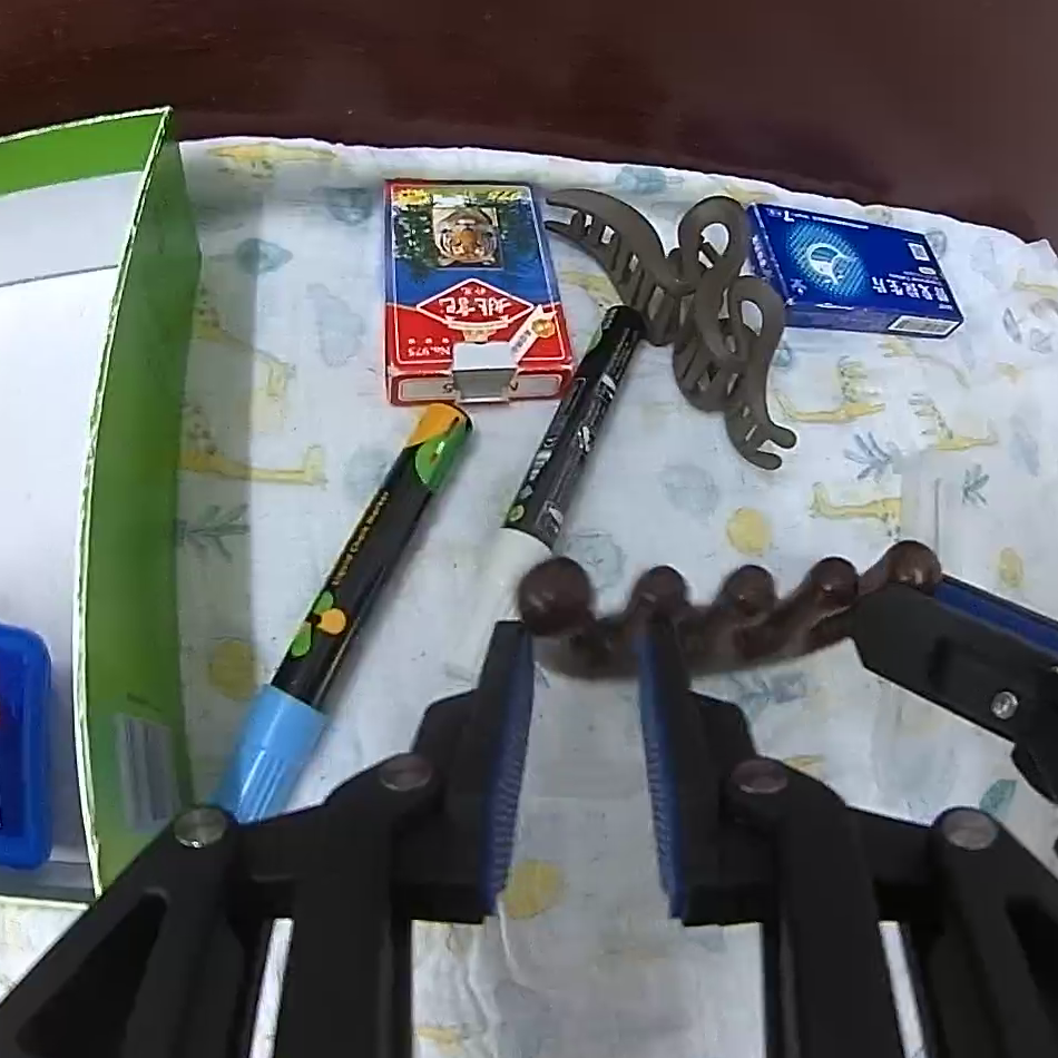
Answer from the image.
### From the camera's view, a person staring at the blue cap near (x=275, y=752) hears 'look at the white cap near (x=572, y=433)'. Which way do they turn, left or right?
Right.

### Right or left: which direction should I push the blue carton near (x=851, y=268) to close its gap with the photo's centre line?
Left.

